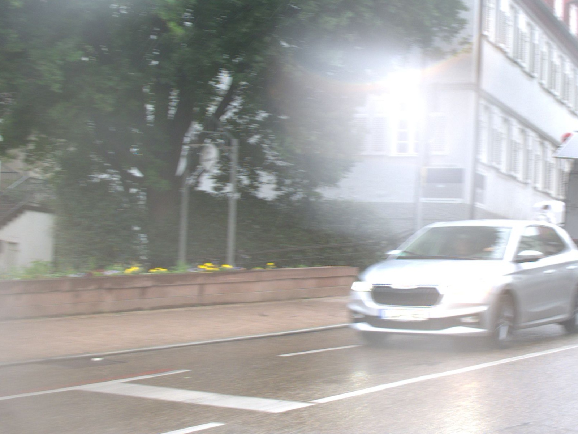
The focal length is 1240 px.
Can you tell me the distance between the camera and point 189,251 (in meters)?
23.1

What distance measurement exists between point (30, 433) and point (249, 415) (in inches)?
65.8

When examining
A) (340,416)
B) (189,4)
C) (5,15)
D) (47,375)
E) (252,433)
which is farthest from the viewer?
(5,15)

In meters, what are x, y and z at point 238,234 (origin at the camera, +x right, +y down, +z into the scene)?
(-0.97, 0.34, 23.59)

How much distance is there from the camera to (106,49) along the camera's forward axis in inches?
885

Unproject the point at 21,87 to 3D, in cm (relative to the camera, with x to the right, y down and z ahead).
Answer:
(-455, -219, 2110)

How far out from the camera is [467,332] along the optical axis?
13.3m

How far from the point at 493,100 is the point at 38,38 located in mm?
12454

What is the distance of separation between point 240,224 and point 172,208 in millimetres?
2849

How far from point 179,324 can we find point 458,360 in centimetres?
424

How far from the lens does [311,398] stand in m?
9.84

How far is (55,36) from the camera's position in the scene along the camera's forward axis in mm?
20563

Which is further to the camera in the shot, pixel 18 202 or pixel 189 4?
pixel 18 202

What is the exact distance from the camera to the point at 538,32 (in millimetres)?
33613

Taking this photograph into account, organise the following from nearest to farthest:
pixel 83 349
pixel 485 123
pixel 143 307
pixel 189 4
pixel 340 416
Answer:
pixel 340 416
pixel 83 349
pixel 143 307
pixel 189 4
pixel 485 123

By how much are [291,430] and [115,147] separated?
15.5m

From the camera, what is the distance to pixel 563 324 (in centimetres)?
1460

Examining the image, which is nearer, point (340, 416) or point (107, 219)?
point (340, 416)

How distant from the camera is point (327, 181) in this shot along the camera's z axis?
24071mm

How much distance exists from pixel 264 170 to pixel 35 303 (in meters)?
10.5

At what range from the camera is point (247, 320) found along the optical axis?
53.5 feet

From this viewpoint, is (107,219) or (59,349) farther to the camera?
(107,219)

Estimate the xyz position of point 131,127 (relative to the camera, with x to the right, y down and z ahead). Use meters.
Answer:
(-3.36, -1.90, 26.41)
